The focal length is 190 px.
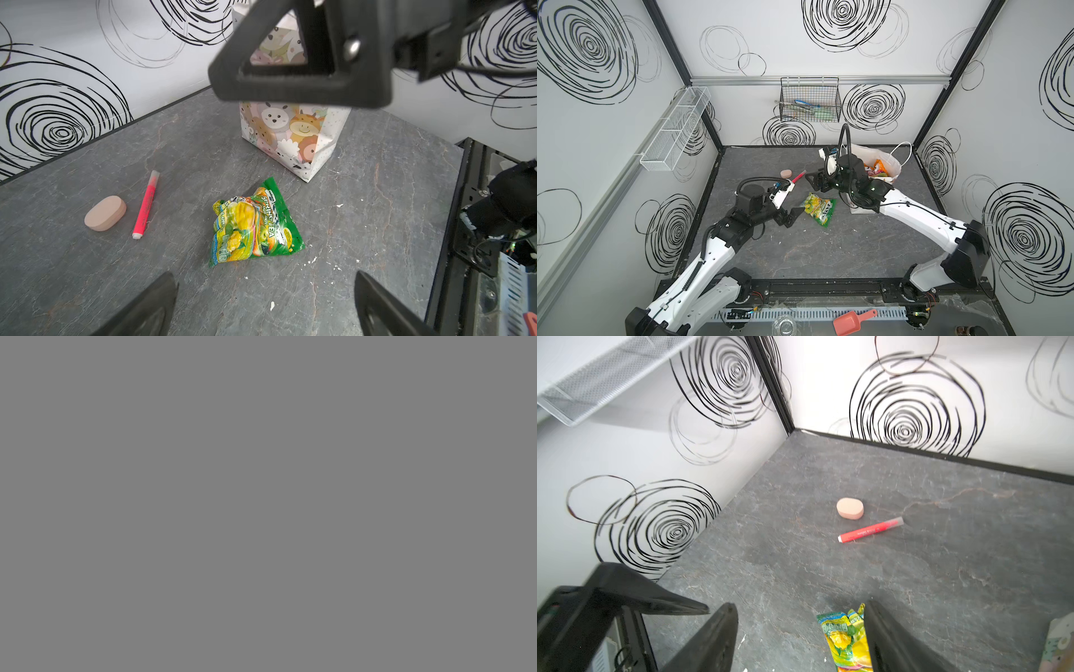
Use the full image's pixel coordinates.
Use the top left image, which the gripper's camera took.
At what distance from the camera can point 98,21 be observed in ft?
1.290

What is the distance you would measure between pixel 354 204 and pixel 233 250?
0.888 feet

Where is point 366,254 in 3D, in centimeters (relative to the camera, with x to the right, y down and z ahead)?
(17.8, 14.7, 34.7)

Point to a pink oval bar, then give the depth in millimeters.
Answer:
[105, 212], 322 millimeters

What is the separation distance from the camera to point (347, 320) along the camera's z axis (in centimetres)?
28.4

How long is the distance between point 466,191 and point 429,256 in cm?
20.7

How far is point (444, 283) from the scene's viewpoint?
1.077 ft

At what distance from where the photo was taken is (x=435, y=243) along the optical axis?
371 millimetres

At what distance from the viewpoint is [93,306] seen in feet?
0.870

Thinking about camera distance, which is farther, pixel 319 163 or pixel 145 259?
pixel 319 163

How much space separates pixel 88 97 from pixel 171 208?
335 millimetres

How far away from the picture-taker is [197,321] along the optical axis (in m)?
0.267

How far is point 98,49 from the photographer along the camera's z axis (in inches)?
16.31

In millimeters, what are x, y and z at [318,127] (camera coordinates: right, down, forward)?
(87, -65, 336)

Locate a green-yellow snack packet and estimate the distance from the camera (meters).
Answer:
(254, 225), 0.298 meters

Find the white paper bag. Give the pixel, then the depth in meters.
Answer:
(290, 139), 0.368 meters

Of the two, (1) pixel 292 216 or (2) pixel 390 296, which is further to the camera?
(1) pixel 292 216

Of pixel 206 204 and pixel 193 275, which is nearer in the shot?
pixel 193 275

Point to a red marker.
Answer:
(145,204)

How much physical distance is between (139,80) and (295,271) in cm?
57.3

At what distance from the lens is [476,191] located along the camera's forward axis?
446 millimetres
